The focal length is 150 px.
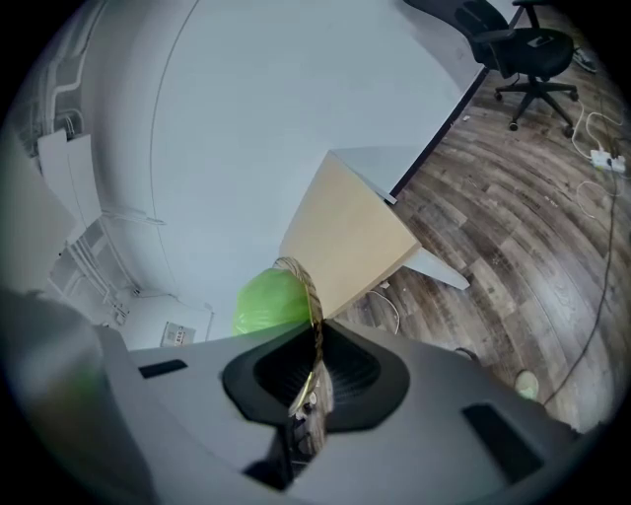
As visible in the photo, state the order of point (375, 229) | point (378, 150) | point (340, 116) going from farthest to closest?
1. point (378, 150)
2. point (340, 116)
3. point (375, 229)

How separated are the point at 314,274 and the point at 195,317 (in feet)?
9.314

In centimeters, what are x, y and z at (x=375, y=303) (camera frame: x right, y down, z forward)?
(46.8, 42.8, 113.8)

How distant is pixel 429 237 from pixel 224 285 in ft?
7.685

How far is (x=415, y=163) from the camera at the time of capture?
0.982 metres

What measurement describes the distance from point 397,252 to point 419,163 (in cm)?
122.3

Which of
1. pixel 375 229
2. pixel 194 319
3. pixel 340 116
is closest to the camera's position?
pixel 375 229

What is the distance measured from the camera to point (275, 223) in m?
1.276

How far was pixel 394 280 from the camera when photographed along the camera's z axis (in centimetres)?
102.9

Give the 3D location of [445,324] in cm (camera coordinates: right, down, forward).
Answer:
(70.7, 40.6, 62.8)

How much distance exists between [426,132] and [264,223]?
153.3 cm

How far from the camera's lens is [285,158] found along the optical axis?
920 millimetres

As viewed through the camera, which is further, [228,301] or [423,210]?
[228,301]

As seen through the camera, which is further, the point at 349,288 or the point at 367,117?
the point at 367,117

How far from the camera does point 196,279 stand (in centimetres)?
171.2

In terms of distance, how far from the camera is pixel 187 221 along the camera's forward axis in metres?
1.125

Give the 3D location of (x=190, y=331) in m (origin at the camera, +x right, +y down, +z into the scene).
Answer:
(-2.172, 1.383, 1.892)

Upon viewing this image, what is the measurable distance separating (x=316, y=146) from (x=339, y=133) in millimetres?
175

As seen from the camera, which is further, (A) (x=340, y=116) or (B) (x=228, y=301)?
(B) (x=228, y=301)

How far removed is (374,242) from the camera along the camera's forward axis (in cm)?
33.5

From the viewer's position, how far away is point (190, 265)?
152.1cm

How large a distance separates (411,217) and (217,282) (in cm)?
232.7

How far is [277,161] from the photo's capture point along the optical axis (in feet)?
3.039
